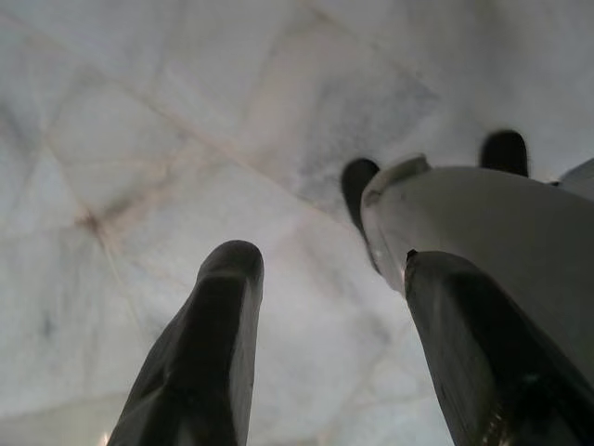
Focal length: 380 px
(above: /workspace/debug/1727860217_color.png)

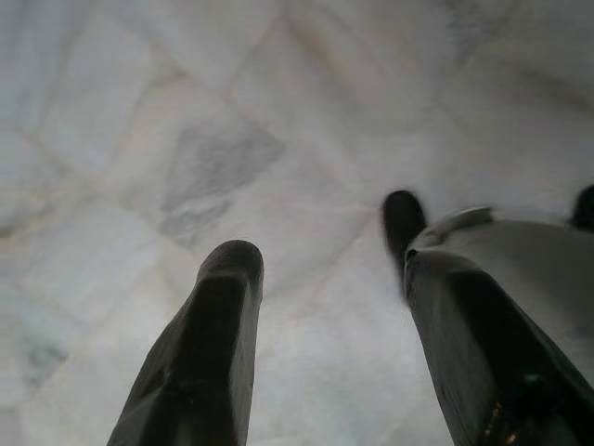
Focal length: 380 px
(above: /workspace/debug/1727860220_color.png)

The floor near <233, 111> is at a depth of 61.5 cm.
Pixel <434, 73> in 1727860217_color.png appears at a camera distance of 56.4 cm.
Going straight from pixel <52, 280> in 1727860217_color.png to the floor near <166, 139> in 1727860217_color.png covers 32.8 cm.
